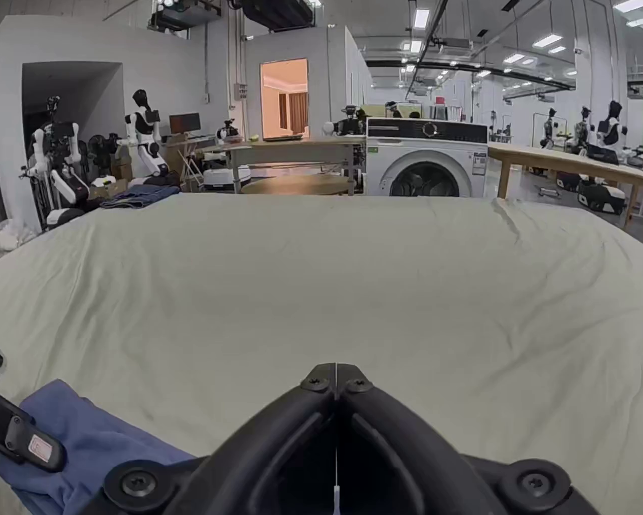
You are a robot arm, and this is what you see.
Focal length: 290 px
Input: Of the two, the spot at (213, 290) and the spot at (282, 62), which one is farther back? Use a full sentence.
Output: In terms of distance to the camera, between the spot at (213, 290) and the spot at (282, 62) the larger belongs to the spot at (282, 62).
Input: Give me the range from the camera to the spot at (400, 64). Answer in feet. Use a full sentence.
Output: As far as I can tell, the spot at (400, 64) is 21.3 feet from the camera.
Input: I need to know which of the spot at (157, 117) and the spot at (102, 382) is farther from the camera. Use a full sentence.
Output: For the spot at (157, 117) versus the spot at (102, 382), the deeper object is the spot at (157, 117).
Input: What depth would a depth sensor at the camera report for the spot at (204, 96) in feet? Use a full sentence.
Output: The distance between the lens and the spot at (204, 96) is 17.4 feet.
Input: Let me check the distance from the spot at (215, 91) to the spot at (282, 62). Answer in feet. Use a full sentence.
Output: The estimated distance from the spot at (282, 62) to the spot at (215, 91) is 5.5 feet.
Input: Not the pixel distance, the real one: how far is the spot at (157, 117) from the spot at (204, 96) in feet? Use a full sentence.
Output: From the spot at (157, 117) to the spot at (204, 96) it is 9.0 feet.
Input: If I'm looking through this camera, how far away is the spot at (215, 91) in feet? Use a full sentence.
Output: The z-distance from the camera to the spot at (215, 91) is 17.2 feet.
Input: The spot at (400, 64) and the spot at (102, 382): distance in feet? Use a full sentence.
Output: A string stretched from the spot at (400, 64) to the spot at (102, 382) would measure 28.3 feet.
